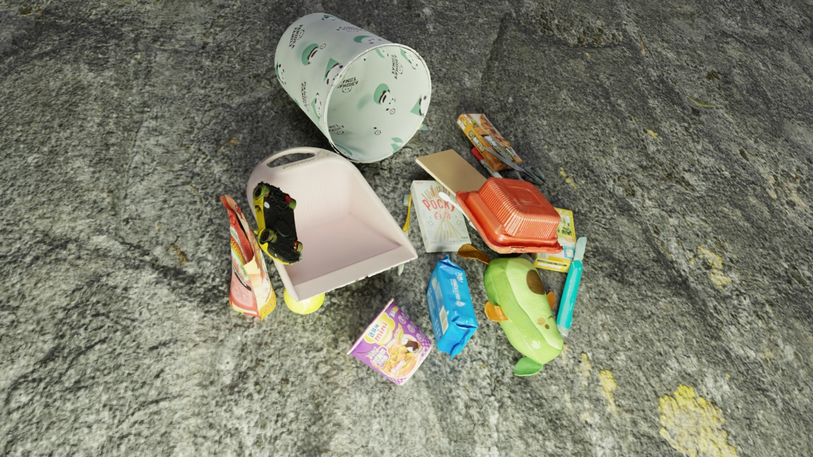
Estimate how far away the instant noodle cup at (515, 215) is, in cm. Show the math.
Opposite edges: (465, 213), (559, 214)
True size across the line of sight ≈ 17.1 cm
Apparent size = √((559 − 465)² + (214 − 213)²) = 94 px
Focal length ≈ 580 px
Depth = focal length × true size ÷ apparent size = 580 × 17.1 ÷ 94 = 105.5 cm
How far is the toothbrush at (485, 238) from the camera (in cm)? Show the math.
Opposite edges: (439, 191), (537, 252)
True size across the line of sight ≈ 21.9 cm
Apparent size = √((537 − 439)² + (252 − 191)²) = 115 px
Depth = focal length × true size ÷ apparent size = 580 × 21.9 ÷ 115 = 110.5 cm
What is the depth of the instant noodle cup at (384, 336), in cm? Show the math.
Opposite edges: (392, 298), (347, 354)
True size across the line of sight ≈ 11.2 cm
Apparent size = √((392 − 347)² + (354 − 298)²) = 72 px
Depth = focal length × true size ÷ apparent size = 580 × 11.2 ÷ 72 = 90.2 cm
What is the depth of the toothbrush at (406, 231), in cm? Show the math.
Opposite edges: (408, 194), (400, 275)
True size across the line of sight ≈ 15.2 cm
Apparent size = √((408 − 400)² + (275 − 194)²) = 81 px
Depth = focal length × true size ÷ apparent size = 580 × 15.2 ÷ 81 = 108.8 cm
